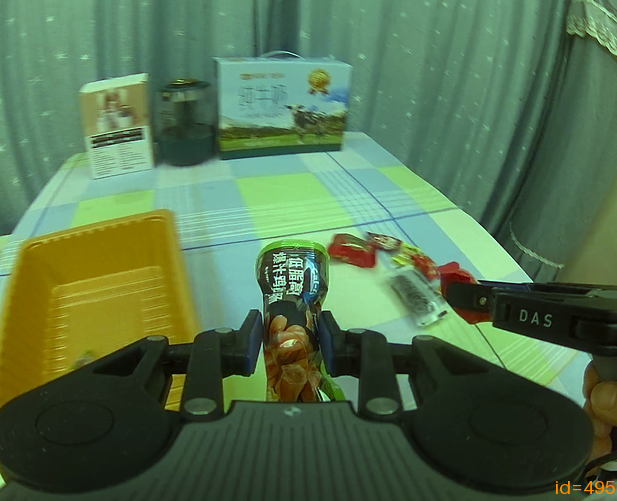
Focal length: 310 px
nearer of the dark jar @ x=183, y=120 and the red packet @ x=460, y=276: the red packet
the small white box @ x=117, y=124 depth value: 471 millimeters
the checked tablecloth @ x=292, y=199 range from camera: 512 millimeters
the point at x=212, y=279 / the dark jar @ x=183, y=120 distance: 346 millimeters
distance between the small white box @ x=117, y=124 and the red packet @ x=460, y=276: 597 millimeters
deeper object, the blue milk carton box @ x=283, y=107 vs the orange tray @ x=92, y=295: the blue milk carton box
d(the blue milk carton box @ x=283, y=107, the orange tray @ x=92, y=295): 489 millimeters
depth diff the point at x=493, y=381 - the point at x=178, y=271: -213 millimeters
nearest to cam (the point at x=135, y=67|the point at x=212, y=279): the point at x=212, y=279
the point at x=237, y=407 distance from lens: 60 millimeters
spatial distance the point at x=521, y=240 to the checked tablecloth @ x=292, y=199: 1230 millimeters
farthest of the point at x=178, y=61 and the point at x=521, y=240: the point at x=521, y=240
